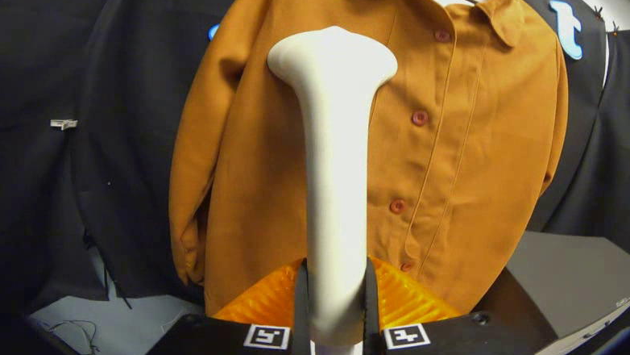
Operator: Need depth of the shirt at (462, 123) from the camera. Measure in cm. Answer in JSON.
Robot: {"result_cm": 21.9}
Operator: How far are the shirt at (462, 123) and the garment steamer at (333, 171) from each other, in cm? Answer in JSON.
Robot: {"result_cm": 17.0}
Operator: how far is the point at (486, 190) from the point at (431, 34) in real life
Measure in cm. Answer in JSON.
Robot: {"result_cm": 19.0}
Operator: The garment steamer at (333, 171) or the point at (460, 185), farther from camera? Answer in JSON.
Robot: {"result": "point at (460, 185)"}
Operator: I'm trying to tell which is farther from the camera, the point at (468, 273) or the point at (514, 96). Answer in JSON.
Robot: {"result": "point at (468, 273)"}
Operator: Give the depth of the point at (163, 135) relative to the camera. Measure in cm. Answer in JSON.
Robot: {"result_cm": 65.7}
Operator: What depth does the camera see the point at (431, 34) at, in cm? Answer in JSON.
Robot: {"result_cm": 19.8}
